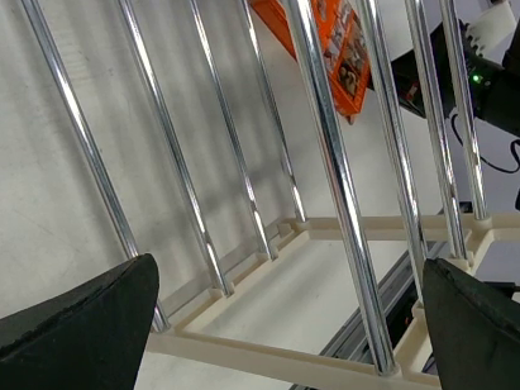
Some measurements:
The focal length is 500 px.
**Question:** If the gripper moved right, as seen from its wrist camera, would that carry it toward the metal rail near x=65, y=88?
**Answer:** no

**Question:** If a perception system reported the metal rail near x=65, y=88's side relative to the gripper in the camera view with left and right swapped by a bug, which side would it report, right or left?
**Answer:** right

